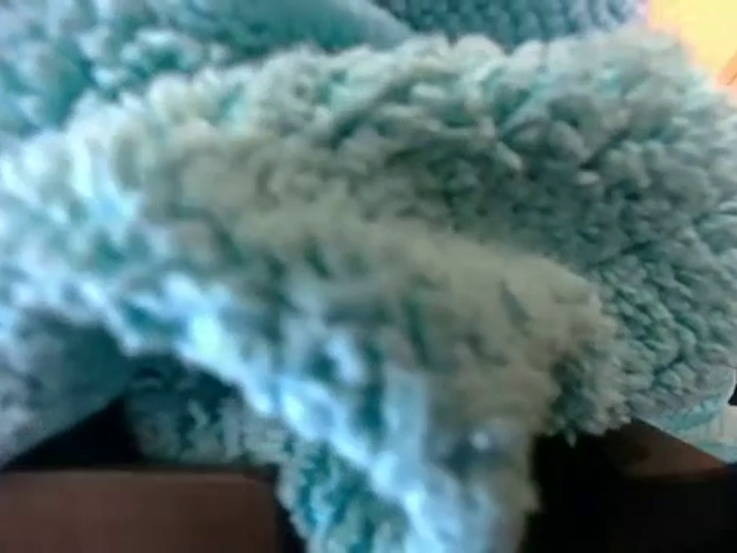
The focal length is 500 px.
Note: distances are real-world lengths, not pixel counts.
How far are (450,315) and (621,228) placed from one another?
3.0cm

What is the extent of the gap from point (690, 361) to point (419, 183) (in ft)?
0.156

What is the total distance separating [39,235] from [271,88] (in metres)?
0.032

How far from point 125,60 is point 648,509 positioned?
0.271ft

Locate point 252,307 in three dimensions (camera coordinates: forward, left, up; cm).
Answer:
(5.6, 1.3, -0.3)

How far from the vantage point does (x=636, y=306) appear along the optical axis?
0.068 meters

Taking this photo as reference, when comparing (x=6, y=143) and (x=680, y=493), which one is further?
(x=6, y=143)

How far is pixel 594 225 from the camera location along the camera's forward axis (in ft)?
0.218

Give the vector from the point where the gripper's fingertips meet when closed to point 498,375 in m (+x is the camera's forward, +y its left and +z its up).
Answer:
(-0.052, 0.003, 0.009)

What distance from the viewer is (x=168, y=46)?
0.218 feet

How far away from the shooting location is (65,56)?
0.067m

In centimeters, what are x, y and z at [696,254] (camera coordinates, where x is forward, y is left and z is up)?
(6.7, -4.7, 0.3)

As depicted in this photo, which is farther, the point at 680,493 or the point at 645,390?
the point at 645,390

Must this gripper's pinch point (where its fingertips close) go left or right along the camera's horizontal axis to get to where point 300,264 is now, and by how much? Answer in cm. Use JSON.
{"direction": "left", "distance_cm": 2.6}

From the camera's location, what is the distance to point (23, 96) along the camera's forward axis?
2.70 inches

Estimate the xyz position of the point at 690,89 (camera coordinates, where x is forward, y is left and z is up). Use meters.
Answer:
(0.063, -0.043, 0.025)

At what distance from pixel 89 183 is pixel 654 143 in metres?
0.070

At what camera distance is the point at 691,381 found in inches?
2.74

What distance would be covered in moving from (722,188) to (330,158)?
54mm

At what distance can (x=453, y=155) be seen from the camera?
6.2 centimetres

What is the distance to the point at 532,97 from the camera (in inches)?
2.41

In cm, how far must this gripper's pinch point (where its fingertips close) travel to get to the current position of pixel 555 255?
4.7

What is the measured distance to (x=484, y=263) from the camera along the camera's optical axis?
0.062m
